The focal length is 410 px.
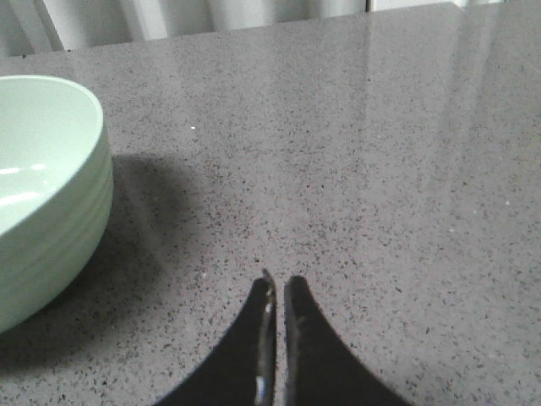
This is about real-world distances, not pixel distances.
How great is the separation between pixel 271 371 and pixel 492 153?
29.5cm

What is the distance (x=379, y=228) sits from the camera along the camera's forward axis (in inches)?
11.21

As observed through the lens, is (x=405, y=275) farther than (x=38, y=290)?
Yes

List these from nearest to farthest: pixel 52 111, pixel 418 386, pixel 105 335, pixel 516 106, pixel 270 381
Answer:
pixel 270 381, pixel 418 386, pixel 105 335, pixel 52 111, pixel 516 106

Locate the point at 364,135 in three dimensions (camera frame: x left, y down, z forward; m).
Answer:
(-0.081, -0.052, 0.368)

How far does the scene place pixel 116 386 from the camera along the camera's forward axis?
0.219 metres

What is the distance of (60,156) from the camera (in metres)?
0.307

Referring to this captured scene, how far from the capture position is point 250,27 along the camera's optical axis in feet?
1.971

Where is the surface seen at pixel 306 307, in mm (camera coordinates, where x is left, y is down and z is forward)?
(-7, 26, 94)

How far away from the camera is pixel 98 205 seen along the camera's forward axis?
0.229 meters

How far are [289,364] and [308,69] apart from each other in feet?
1.412

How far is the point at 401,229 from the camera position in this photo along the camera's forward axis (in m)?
0.282

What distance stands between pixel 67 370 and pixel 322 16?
54.3 centimetres

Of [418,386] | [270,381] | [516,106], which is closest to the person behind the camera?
[270,381]

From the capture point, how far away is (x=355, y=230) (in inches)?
11.24

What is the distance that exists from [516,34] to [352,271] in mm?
403

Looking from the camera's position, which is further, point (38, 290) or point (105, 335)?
point (105, 335)

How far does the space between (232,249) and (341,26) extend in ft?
1.304

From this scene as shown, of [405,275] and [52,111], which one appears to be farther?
[52,111]

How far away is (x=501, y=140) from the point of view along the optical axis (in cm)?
34.3

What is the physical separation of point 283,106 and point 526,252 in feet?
0.819

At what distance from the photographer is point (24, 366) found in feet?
0.763

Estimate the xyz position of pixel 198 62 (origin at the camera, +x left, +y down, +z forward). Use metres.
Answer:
(0.094, -0.164, 0.517)
